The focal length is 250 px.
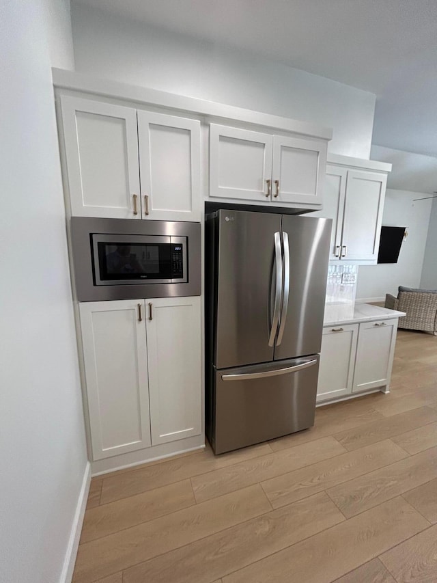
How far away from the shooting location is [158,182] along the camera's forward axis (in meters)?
1.48

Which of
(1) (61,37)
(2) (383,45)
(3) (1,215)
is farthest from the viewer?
(2) (383,45)

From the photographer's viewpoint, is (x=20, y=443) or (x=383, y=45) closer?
(x=20, y=443)

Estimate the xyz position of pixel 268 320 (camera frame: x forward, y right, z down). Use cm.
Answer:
(174, 36, 21)

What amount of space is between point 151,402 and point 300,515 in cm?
111

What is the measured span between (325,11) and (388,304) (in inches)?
193

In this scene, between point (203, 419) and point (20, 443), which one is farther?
point (203, 419)

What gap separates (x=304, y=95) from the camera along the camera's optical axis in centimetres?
233

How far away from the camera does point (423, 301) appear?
448 centimetres

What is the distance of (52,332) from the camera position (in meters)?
1.08

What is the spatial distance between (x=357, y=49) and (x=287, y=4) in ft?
2.54

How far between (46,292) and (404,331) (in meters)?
5.80

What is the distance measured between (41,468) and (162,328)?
88 centimetres

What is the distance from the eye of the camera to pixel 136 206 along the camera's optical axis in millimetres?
1445

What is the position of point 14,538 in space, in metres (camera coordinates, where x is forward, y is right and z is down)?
(0.69, -0.57, 0.69)

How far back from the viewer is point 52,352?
1.06 metres

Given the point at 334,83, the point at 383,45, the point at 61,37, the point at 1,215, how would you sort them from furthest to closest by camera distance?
the point at 334,83 > the point at 383,45 > the point at 61,37 > the point at 1,215

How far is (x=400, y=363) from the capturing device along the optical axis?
3.39m

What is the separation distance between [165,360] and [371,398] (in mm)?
2286

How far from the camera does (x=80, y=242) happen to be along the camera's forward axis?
1.38 metres

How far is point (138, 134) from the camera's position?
1.39 metres

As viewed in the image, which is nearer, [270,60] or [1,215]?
[1,215]

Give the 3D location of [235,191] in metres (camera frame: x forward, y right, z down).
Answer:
(1.66, 0.12, -0.68)
